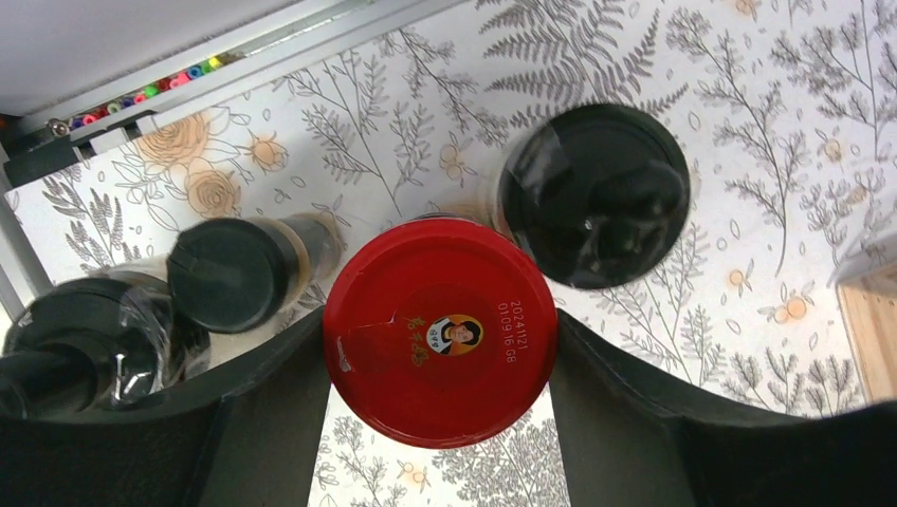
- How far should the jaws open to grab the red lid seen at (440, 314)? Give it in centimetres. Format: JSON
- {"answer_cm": 6.4}
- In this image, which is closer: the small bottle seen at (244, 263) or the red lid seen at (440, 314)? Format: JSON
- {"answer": "red lid"}
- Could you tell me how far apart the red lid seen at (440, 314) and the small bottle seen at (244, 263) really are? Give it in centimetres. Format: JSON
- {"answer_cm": 7.3}
